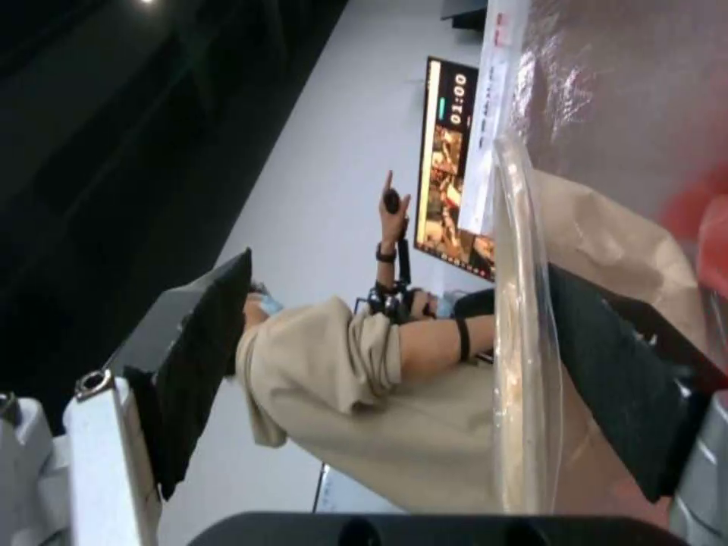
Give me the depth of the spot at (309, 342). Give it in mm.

Somewhere near 818 millimeters.

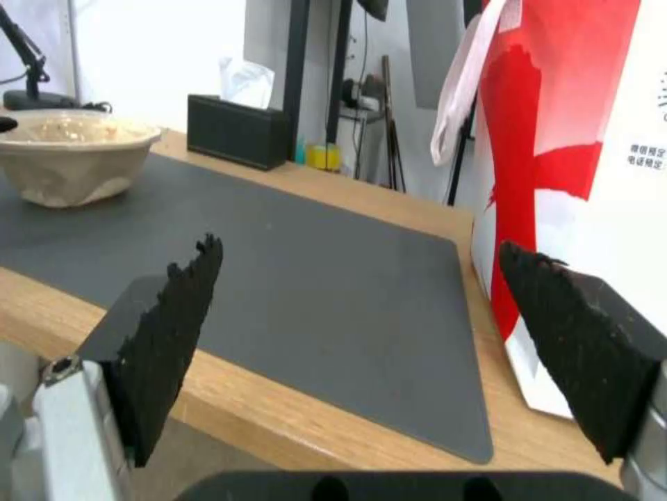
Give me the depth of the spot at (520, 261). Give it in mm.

Somewhere near 114 millimeters.

